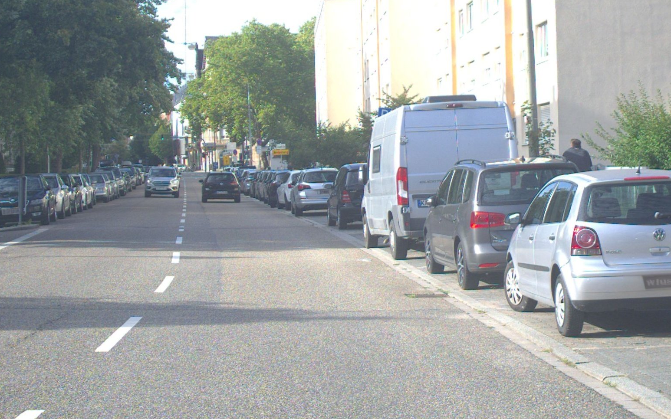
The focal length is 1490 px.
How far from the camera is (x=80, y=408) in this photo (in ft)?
31.1

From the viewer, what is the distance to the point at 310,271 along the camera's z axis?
22198 mm

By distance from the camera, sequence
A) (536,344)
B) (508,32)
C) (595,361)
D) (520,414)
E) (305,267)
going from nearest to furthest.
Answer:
(520,414) < (595,361) < (536,344) < (305,267) < (508,32)

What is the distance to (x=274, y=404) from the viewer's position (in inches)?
386

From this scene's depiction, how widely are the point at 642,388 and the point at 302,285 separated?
965 centimetres

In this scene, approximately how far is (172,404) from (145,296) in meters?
7.87

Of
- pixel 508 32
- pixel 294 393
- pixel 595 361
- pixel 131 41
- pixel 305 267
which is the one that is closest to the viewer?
pixel 294 393

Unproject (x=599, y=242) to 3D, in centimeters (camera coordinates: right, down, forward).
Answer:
(230, 29, 1293)

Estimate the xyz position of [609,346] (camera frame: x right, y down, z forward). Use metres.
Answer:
(2.35, 1.17, 12.77)

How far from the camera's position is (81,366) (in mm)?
11419

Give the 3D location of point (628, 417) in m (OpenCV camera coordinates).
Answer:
(1.81, 1.28, 9.19)

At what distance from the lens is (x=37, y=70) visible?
62.6 m

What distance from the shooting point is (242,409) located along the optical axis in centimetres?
941

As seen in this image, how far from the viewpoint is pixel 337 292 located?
728 inches

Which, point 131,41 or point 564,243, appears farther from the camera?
point 131,41

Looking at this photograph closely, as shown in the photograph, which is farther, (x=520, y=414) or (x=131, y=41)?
(x=131, y=41)

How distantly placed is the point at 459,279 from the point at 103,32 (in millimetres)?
35154

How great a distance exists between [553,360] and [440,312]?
13.4 feet

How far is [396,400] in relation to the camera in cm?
989

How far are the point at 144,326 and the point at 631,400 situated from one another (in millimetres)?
5843

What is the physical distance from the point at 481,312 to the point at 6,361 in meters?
6.02

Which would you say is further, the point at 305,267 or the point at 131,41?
the point at 131,41

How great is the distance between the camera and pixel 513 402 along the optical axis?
389 inches
